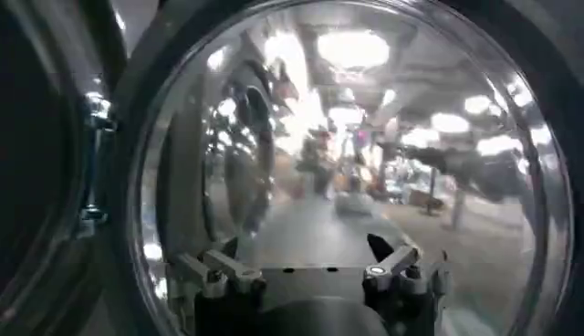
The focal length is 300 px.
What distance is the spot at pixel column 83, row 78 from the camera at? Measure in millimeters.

Approximately 342 mm.

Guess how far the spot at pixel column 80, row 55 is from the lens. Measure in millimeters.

It's roughly 334 mm from the lens.

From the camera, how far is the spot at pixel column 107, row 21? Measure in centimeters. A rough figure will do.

Its depth is about 34 cm.

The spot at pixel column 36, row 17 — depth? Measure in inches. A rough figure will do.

Depth: 12 in.

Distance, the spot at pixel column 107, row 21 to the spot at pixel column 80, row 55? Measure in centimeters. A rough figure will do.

~5 cm

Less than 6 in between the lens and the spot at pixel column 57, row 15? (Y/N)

N

